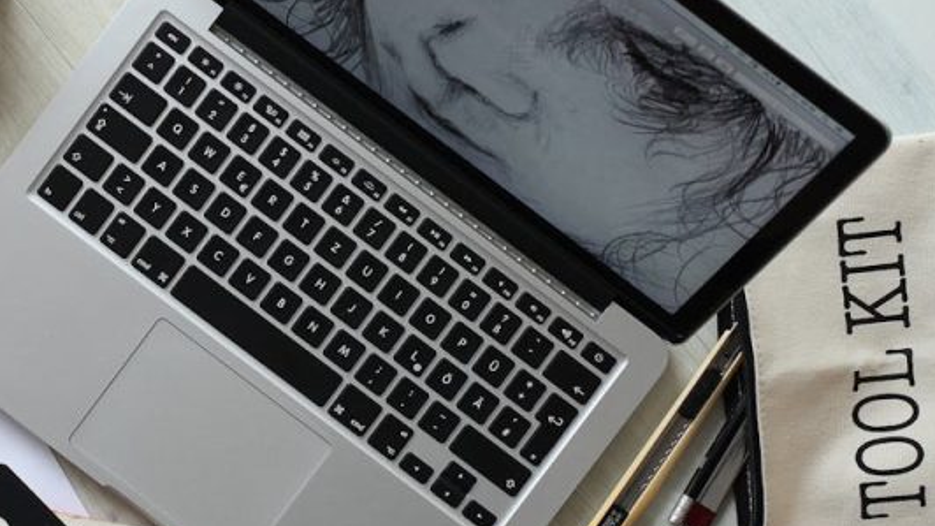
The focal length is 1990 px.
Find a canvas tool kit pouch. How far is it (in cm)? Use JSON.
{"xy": [891, 382], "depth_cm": 92.4}
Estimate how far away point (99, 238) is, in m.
0.918
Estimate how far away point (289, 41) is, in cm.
88.4
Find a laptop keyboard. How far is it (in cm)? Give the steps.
Pixel: (327, 273)
Edge pixels: (101, 101), (554, 445)
Size in pixels = √((554 − 101)² + (445 − 101)²) = 569 px
True size ≈ 26.0 cm
Depth = focal length × true size / size in pixels = 1990 × 26.0 / 569 = 90.9 cm
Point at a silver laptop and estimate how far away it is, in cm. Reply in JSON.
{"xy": [376, 206], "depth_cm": 90.5}
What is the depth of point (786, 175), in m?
0.792
